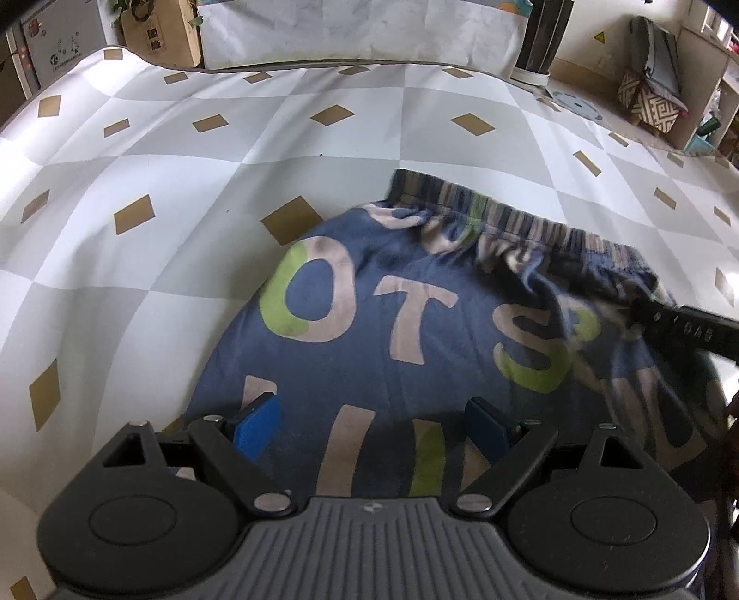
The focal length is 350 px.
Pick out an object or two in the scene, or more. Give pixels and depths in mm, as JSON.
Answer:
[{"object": "checked sheet", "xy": [185, 194], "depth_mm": 284}, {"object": "blue shorts", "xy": [416, 333], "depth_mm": 192}]

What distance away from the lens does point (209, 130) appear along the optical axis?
353mm

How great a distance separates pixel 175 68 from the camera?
1.506 feet

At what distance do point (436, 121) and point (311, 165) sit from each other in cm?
16.2

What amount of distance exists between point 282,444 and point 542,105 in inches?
23.38

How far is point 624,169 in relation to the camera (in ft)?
1.281

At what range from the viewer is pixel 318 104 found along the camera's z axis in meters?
0.386

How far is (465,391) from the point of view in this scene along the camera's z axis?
165 mm

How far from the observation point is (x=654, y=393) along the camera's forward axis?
159 mm

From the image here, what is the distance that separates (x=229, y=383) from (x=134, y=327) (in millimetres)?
88

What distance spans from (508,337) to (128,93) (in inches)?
26.88

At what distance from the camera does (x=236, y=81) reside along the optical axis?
17.82 inches

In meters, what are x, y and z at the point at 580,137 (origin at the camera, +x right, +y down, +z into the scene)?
(0.327, -0.282, 0.407)

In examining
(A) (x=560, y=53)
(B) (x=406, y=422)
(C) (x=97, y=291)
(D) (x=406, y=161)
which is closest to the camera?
(B) (x=406, y=422)

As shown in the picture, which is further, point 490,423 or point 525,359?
point 525,359

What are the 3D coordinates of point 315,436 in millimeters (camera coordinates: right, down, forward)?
(-25, 54, 149)

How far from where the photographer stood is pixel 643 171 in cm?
40.2

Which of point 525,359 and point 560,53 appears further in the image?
point 560,53
